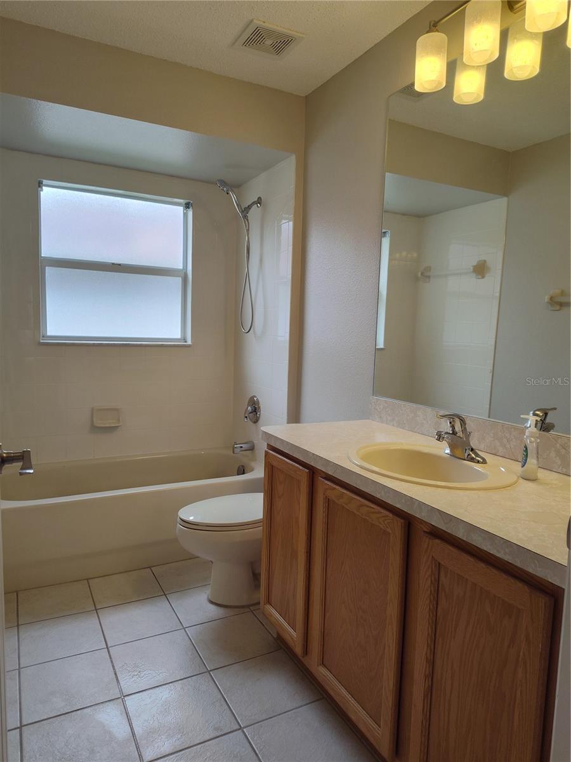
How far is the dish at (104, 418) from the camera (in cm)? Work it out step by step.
Endpoints: (91, 418), (121, 418)
True size ~ 18.7 cm
Size in the image = 121 - 91 = 30 px
Focal length ~ 510 px
Distance from the camera = focal length * true size / size in the image = 510 * 18.7 / 30 = 317.9 cm
